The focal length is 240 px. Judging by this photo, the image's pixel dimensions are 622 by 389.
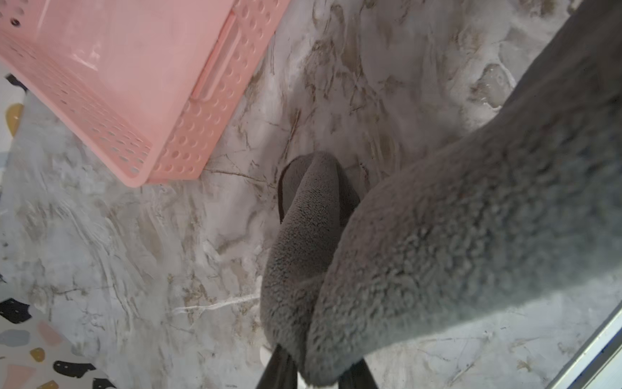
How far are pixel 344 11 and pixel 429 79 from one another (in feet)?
0.35

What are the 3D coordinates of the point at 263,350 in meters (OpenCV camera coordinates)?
(-0.056, 0.171, 0.272)

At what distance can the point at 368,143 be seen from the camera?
24.2 cm

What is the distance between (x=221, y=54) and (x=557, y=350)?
37.9 centimetres

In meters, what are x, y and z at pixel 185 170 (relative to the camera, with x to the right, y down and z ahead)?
(-0.130, -0.022, 0.255)

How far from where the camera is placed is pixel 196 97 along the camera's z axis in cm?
20.9

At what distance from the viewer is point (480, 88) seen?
218 mm

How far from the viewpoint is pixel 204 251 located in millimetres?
292

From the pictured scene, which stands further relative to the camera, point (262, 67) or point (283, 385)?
point (262, 67)

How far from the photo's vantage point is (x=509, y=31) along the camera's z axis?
8.35 inches

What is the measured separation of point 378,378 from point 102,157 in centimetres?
32.9

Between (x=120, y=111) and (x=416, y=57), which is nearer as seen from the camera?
(x=416, y=57)

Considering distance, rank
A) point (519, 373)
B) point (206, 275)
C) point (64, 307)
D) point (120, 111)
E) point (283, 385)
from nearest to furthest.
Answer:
point (283, 385), point (519, 373), point (206, 275), point (120, 111), point (64, 307)

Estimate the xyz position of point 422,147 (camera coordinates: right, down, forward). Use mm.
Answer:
(107, -41, 229)

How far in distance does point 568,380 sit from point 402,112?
0.893 feet

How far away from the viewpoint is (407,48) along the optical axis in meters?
0.23

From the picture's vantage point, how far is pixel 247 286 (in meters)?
0.28

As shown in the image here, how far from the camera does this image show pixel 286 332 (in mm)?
75

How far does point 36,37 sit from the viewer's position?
12.91 inches

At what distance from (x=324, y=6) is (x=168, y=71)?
19.2cm

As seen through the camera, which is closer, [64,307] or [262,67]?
[262,67]

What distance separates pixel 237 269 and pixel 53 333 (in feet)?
1.09

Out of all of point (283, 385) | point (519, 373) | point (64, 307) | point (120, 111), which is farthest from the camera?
point (64, 307)
